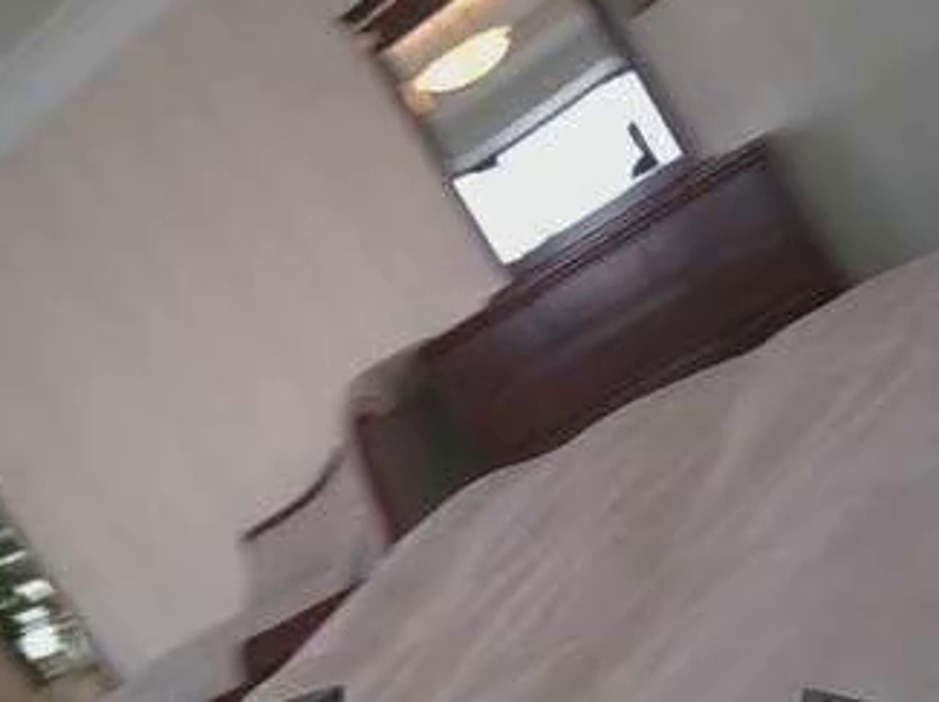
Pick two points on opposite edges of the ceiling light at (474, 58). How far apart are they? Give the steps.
True span ~ 31.9 cm
Opposite edges: (422, 91), (510, 36)
Apparent span = sqrt((510 - 422)**2 + (91 - 36)**2) = 104 px
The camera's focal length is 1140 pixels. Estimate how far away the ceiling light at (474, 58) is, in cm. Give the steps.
Distance from the camera = focal length * true span / apparent span = 1140 * 31.9 / 104 = 349.7 cm
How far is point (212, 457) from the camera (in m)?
4.10
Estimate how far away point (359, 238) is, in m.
3.72
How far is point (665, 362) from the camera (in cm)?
310.5
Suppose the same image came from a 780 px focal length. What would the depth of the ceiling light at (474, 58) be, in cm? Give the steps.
Distance from the camera = focal length * true span / apparent span = 780 * 31.9 / 104 = 239.2 cm
